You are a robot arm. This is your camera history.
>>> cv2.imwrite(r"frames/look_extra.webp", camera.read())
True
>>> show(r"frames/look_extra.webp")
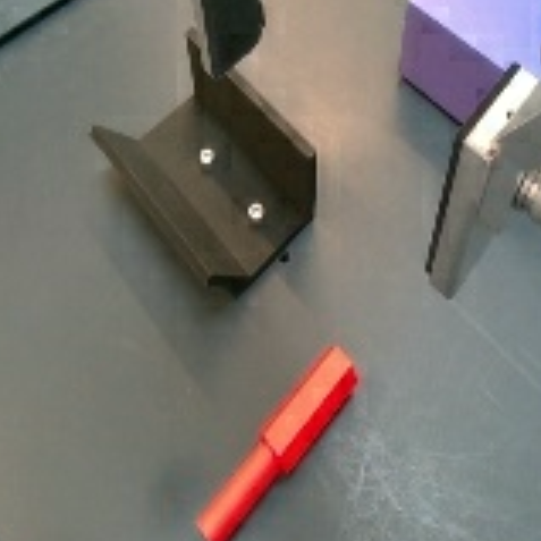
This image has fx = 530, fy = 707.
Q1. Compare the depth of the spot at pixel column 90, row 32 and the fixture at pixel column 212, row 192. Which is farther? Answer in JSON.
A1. {"estimate": "spot at pixel column 90, row 32"}

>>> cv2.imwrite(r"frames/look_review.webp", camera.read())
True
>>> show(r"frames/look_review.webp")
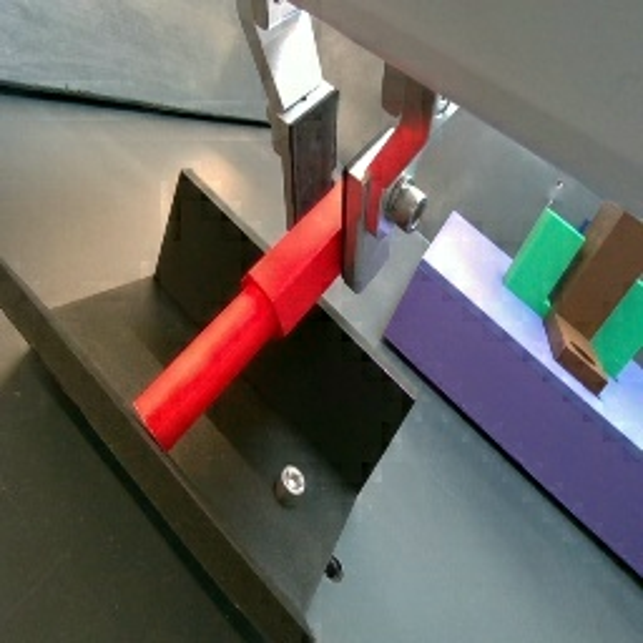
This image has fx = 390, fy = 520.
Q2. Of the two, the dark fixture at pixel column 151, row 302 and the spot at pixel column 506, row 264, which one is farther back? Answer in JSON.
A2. {"estimate": "spot at pixel column 506, row 264"}

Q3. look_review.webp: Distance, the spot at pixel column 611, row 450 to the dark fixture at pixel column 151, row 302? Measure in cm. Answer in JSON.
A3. {"estimate_cm": 26.3}

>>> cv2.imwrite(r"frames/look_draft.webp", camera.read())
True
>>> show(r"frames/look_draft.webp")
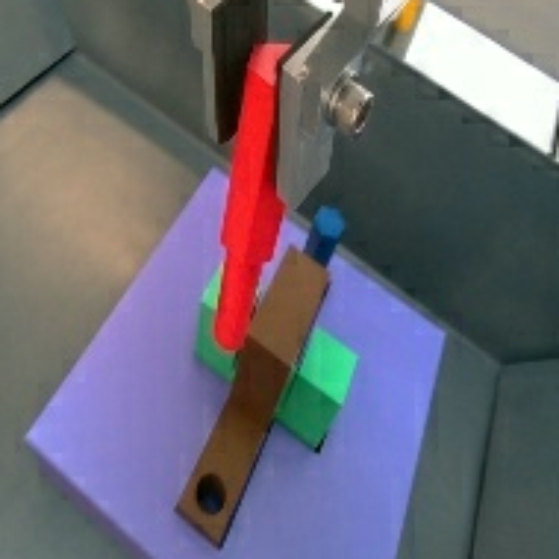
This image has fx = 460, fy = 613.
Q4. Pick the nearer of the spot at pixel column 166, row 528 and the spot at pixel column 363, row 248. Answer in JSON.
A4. {"estimate": "spot at pixel column 166, row 528"}

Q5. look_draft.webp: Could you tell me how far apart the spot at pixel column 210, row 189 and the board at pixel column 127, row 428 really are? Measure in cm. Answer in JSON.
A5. {"estimate_cm": 17.4}

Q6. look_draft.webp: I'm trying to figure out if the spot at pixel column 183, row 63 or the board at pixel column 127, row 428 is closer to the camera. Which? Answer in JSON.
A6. {"estimate": "board at pixel column 127, row 428"}

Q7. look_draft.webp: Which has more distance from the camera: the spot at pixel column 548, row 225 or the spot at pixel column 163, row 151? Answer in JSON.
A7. {"estimate": "spot at pixel column 163, row 151"}

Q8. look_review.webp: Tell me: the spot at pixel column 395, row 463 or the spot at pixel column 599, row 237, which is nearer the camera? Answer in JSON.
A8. {"estimate": "spot at pixel column 395, row 463"}

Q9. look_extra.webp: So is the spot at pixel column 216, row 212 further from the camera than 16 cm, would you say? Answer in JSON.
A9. {"estimate": true}

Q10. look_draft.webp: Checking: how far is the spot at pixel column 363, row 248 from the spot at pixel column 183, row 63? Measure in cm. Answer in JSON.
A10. {"estimate_cm": 23.9}

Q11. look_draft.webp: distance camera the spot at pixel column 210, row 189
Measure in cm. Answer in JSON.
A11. {"estimate_cm": 40.5}

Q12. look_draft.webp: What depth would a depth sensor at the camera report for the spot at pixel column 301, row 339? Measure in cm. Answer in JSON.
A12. {"estimate_cm": 26.7}

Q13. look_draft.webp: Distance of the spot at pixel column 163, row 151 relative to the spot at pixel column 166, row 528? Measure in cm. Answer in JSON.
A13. {"estimate_cm": 30.4}

